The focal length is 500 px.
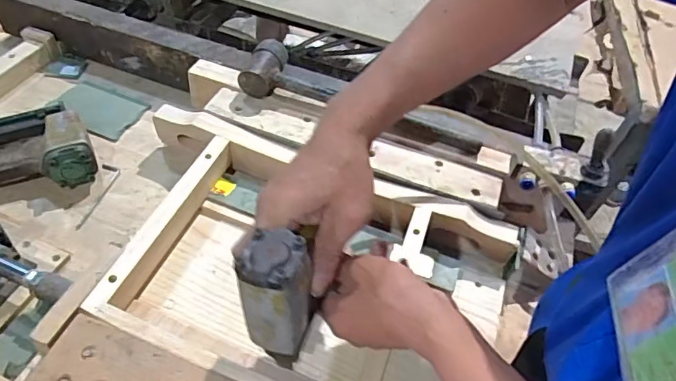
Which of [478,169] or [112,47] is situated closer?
[478,169]

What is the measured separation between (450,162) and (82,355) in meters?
0.471

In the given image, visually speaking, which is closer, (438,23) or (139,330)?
(438,23)

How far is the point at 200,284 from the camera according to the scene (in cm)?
55.7

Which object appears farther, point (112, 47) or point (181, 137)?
point (112, 47)

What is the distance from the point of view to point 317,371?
50.4 centimetres

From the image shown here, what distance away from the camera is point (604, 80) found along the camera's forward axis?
3.574 ft

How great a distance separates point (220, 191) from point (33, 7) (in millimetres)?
469

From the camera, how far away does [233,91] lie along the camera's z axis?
693mm

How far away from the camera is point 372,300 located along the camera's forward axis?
39.1 cm

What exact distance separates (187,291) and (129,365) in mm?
125

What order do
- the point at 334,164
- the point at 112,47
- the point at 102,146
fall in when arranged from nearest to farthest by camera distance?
the point at 334,164 < the point at 102,146 < the point at 112,47

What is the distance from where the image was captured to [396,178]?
62.0cm

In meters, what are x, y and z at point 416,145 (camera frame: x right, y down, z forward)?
(0.100, -0.059, 0.655)

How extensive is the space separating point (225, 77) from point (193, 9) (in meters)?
0.279

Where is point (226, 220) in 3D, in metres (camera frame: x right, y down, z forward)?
(-0.141, 0.037, 0.616)

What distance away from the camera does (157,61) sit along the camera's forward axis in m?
0.763

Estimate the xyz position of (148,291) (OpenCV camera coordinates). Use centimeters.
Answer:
(-20.9, 11.1, 53.5)

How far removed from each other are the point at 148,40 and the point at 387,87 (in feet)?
1.655

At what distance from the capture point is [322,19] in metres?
0.766

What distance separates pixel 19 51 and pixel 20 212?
30.7 centimetres

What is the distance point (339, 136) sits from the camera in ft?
1.260

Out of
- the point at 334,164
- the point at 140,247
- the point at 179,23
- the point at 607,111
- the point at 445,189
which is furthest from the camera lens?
the point at 607,111
